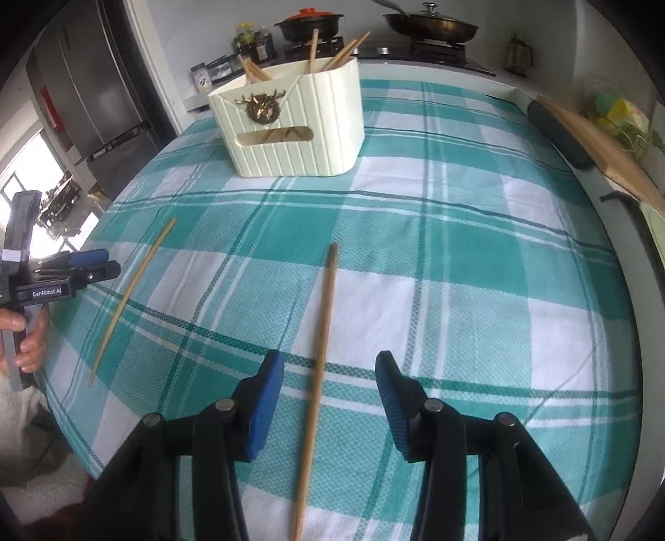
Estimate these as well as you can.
**Question:** Please identify which of the spot at pixel (523, 388) and the spot at pixel (397, 190) is nearest the camera.
**Answer:** The spot at pixel (523, 388)

**Question:** Of the two, the spot at pixel (258, 253) and the spot at pixel (432, 415), which one is farther back?
**Answer:** The spot at pixel (258, 253)

**Question:** I want to know how far the spot at pixel (535, 348) is from the camera.
**Answer:** 142 mm

**Question:** From where this photo was taken, how far away is the spot at pixel (256, 322)?
**Answer:** 190 mm

**Question:** Could you work out the distance between the spot at pixel (256, 322) and the spot at pixel (378, 302)?
**Answer:** 93 mm

**Question:** Depth to the spot at pixel (378, 302), please.
**Answer:** 185 mm

**Question:** Calculate the distance from the spot at pixel (432, 415) to the spot at pixel (535, 348).
**Answer:** 143 mm

